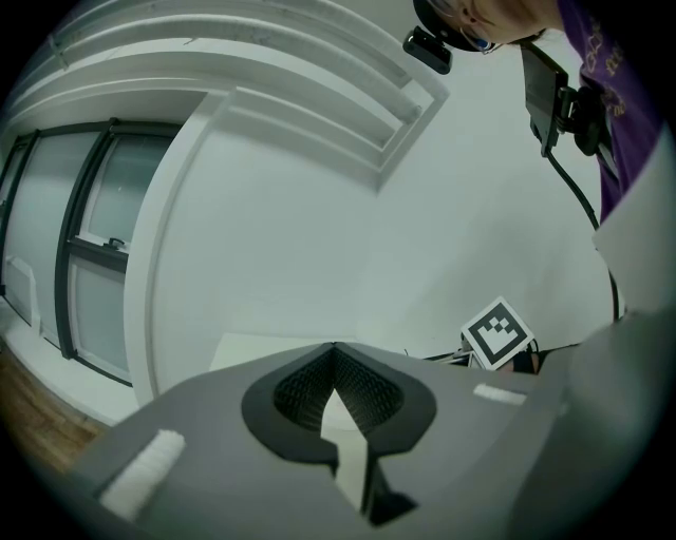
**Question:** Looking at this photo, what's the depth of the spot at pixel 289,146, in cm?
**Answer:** approximately 64.0 cm

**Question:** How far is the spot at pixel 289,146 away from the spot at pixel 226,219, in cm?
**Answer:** approximately 46.1 cm

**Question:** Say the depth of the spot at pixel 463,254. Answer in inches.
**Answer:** approximately 17.8 in

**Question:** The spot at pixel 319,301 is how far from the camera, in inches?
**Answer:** approximately 28.5 in

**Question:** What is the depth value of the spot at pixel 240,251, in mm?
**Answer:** approximately 563 mm

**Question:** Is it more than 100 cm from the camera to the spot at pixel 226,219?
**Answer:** no

